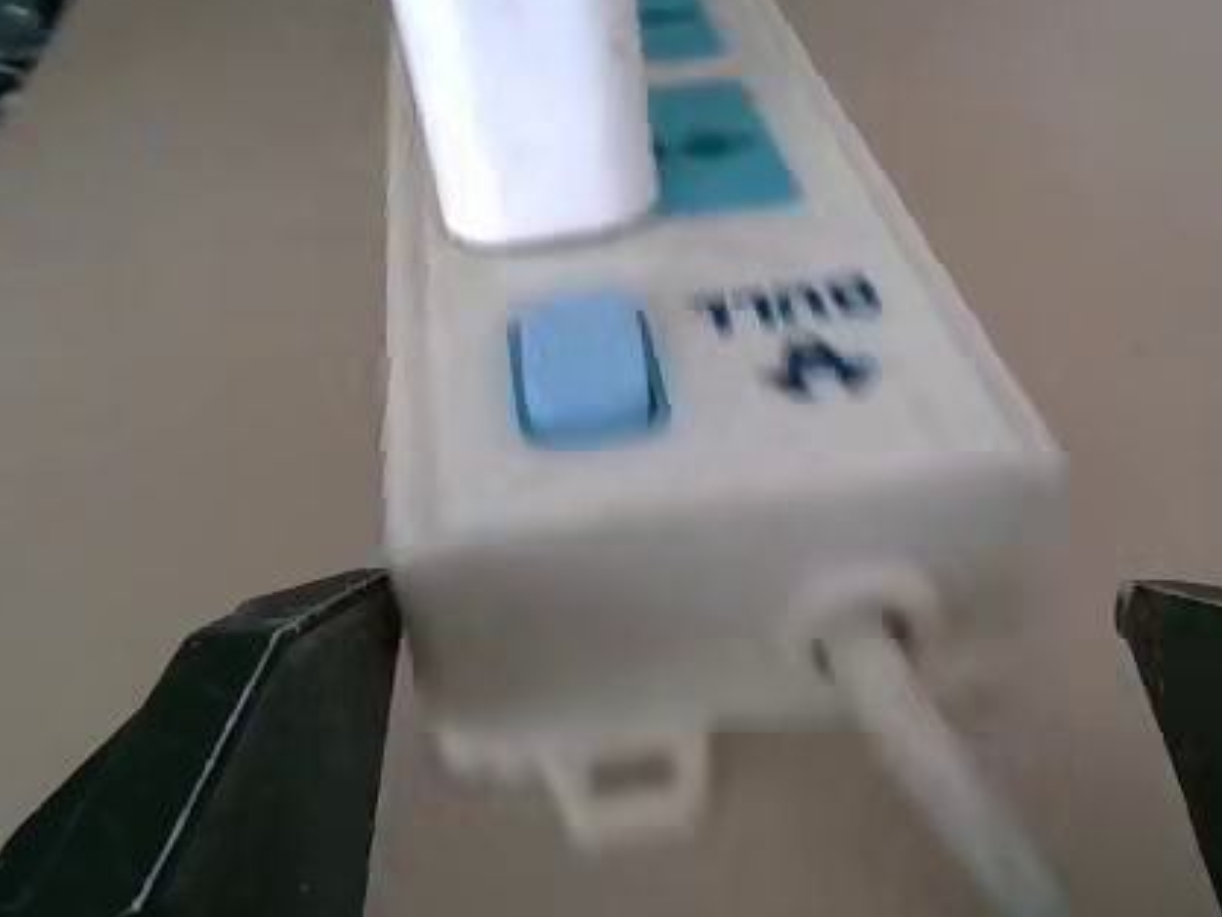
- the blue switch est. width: 14 mm
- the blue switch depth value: 102 mm
